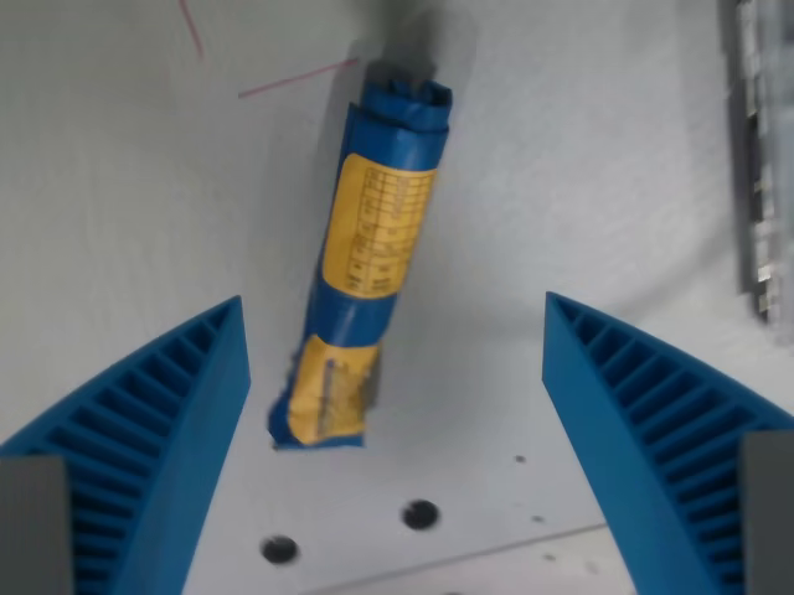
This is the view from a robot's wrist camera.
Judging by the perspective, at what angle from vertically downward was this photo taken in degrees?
about 26°
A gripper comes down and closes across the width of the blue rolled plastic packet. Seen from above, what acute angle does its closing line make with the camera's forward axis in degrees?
about 77°
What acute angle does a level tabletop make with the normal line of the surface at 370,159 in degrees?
about 56°
